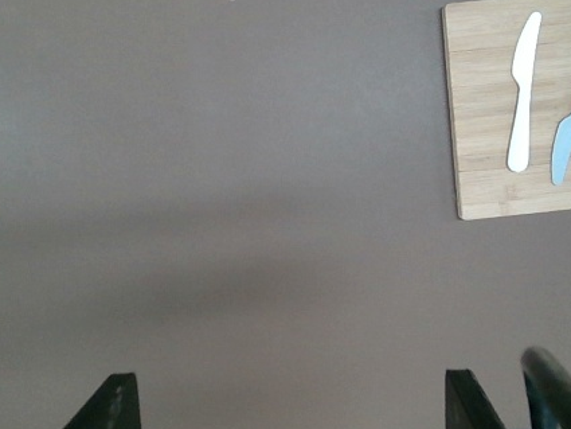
### What distance is pixel column 444, row 94 from the camera at? No need to be exact.
56 cm.

### Find the depth of pixel column 360, row 214. No need to be exact.
59 cm.

### i need the depth for pixel column 482, row 158
No need to be exact.
56 cm.

### Depth of pixel column 130, row 96 from the viewer? No need to be exact.
58 cm.

### Estimate the camera's range to pixel column 246, row 24. No need to be exact.
56 cm.

### From the camera, how far is pixel column 198, row 114? No need to be exact.
58 cm.

